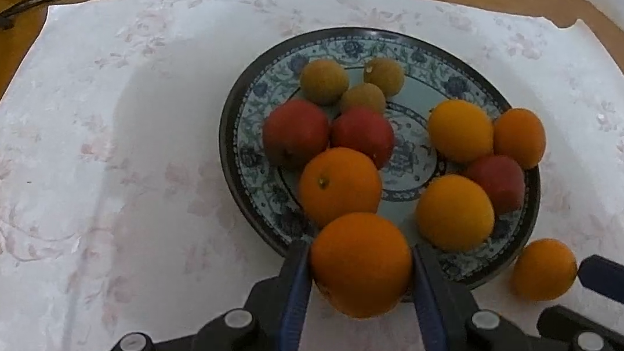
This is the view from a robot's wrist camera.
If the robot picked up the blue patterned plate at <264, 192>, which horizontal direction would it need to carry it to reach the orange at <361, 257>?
Right.
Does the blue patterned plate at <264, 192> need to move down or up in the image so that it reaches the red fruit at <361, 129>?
Up.
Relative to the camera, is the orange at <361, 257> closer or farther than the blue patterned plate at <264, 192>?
Closer.
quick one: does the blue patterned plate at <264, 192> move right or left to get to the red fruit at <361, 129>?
Right.
